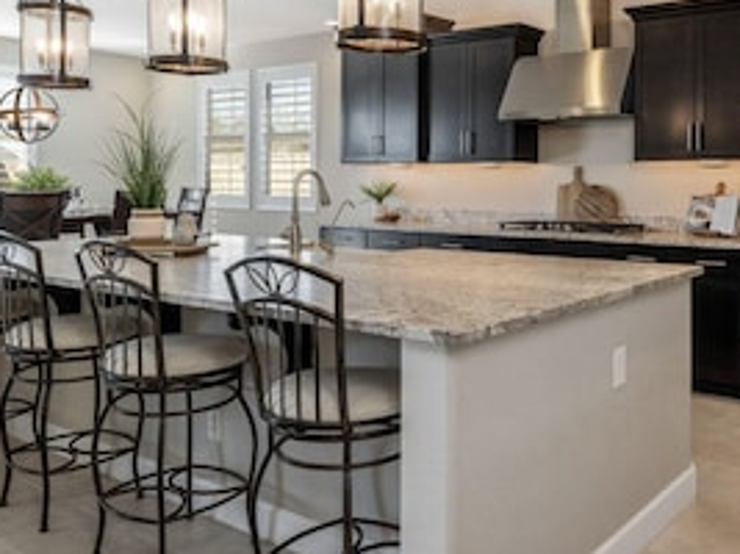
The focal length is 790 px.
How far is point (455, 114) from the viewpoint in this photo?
19.6ft

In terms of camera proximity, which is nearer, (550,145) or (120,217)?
(550,145)

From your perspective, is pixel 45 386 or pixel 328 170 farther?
pixel 328 170

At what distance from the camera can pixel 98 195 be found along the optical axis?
31.7 feet

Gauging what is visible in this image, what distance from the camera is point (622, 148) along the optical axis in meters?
5.29

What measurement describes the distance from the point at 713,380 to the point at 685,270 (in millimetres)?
1897

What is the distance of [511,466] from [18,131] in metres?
4.09

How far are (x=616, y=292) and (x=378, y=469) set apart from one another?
0.95 meters

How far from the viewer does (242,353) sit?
113 inches

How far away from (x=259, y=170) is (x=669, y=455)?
250 inches

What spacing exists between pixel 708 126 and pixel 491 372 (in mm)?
3310

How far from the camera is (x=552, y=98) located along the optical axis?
5.18 m

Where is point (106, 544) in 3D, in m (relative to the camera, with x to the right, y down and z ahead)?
(-0.88, 0.91, 3.09)

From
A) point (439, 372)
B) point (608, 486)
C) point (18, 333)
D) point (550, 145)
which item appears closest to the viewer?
point (439, 372)

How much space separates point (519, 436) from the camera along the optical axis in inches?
84.1

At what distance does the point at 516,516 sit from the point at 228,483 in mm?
1445

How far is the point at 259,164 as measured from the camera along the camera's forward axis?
856cm

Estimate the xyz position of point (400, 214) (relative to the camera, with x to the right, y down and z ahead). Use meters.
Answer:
(0.30, -0.55, 6.83)

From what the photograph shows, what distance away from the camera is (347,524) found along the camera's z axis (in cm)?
212

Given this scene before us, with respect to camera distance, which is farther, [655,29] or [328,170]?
[328,170]

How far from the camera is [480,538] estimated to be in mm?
2041

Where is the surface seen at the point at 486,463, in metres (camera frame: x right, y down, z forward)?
(0.31, 0.47, 2.03)

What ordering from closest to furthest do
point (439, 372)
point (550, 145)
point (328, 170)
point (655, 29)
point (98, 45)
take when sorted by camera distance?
point (439, 372)
point (655, 29)
point (550, 145)
point (328, 170)
point (98, 45)
